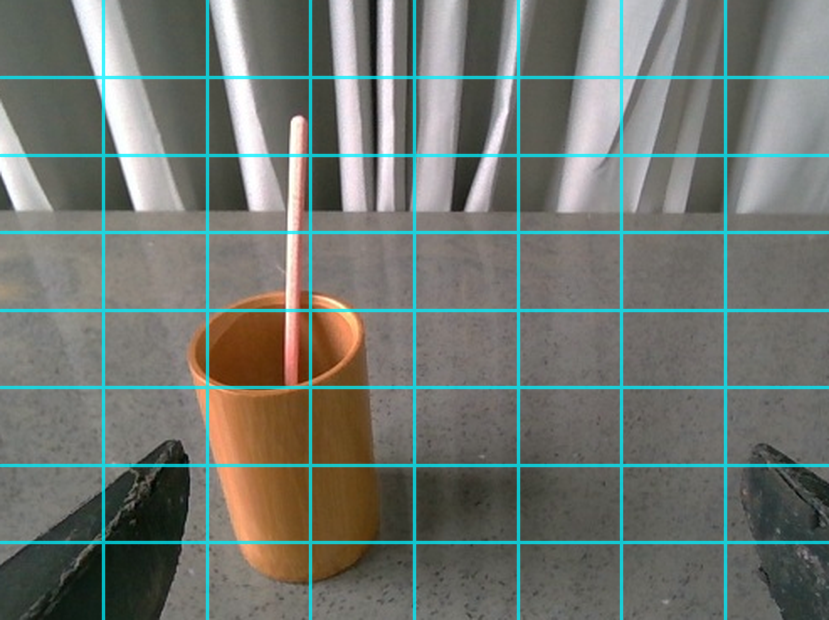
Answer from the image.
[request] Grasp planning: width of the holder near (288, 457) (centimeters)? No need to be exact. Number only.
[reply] 7
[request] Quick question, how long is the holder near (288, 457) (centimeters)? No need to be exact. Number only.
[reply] 15
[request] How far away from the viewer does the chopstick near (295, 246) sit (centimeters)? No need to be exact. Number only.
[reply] 33
